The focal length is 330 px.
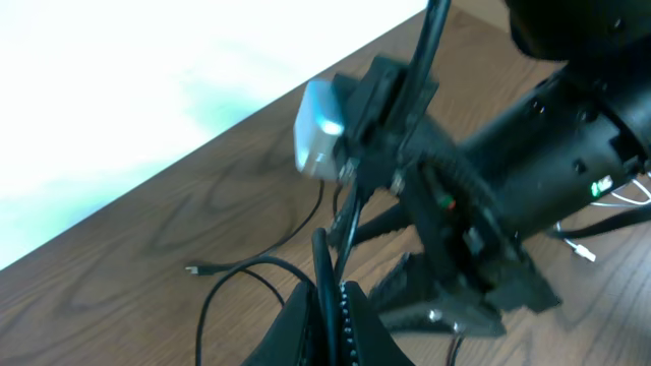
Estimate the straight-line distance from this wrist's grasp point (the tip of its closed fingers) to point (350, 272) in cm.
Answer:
36.1

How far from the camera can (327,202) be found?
50.3cm

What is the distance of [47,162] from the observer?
0.376 metres

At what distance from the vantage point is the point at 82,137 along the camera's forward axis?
0.390m

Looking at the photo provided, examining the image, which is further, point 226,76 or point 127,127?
point 226,76

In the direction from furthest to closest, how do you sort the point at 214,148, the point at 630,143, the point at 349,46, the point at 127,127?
1. the point at 349,46
2. the point at 214,148
3. the point at 127,127
4. the point at 630,143

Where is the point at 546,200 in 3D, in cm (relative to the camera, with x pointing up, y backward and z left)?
(-0.7, -13.9, -9.3)

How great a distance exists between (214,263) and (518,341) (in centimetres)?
40.2

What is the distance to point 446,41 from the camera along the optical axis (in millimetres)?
766

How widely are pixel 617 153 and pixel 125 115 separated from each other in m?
0.471

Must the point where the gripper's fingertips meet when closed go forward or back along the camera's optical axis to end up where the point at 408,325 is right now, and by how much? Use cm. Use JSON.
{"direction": "forward", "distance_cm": 6.0}

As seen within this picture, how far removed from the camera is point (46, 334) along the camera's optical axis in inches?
14.92

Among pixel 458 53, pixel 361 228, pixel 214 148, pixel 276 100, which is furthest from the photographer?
pixel 458 53

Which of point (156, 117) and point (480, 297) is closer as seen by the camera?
point (480, 297)

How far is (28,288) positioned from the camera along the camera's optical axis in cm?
40.6

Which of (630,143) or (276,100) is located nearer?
(630,143)

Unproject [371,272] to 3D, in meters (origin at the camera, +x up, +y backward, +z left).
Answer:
(-0.121, -0.447, -0.059)

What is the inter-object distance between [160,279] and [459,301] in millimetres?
401

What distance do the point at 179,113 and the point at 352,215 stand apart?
0.375 metres

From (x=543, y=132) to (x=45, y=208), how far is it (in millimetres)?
524

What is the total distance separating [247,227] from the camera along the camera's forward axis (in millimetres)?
471

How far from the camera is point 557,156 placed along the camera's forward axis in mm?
136

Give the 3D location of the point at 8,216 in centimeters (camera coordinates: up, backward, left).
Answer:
(-3.8, -38.1, 37.2)

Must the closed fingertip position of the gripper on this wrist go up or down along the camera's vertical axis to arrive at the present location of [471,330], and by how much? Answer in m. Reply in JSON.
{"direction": "down", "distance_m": 0.036}

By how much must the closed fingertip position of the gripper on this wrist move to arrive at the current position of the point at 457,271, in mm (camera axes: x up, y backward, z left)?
(-3, -40, -54)

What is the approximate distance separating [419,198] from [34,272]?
0.505m

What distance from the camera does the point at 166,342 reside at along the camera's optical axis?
1.259ft
